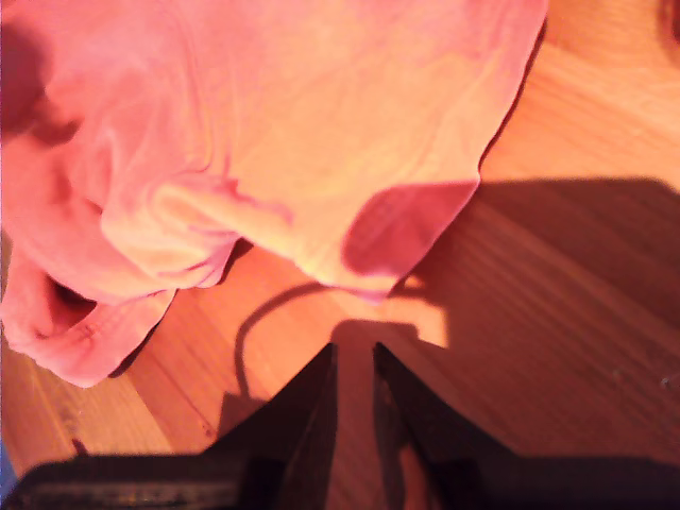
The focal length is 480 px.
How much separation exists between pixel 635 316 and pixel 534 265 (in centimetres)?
2.6

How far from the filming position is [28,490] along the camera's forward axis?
0.053m

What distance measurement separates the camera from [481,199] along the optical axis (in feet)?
0.465

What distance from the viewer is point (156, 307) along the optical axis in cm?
20.1

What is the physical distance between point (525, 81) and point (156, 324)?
0.544ft

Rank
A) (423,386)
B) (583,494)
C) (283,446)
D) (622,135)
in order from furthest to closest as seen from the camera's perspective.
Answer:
(622,135)
(423,386)
(283,446)
(583,494)

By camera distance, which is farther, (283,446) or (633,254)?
(633,254)

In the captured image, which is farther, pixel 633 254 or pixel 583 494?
pixel 633 254

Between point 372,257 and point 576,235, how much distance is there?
0.186 feet

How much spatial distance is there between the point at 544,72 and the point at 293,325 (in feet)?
0.365

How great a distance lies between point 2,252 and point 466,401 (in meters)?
0.267

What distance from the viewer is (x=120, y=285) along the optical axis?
195 millimetres

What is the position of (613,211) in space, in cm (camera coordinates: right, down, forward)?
(6.8, -1.1, 12.4)

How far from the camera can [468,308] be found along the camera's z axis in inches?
5.46

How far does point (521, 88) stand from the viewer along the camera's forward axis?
0.464 feet

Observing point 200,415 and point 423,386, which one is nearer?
point 423,386

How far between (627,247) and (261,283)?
11.7 cm

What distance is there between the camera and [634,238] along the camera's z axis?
12.1cm

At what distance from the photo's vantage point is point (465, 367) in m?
0.137

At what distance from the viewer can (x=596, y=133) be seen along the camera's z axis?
0.129 meters

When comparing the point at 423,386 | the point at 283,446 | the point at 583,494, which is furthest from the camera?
the point at 423,386

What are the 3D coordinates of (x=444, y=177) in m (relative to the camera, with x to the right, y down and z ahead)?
(0.029, -0.023, 0.144)

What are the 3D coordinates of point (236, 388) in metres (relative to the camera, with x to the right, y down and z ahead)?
(-0.040, 0.049, 0.176)
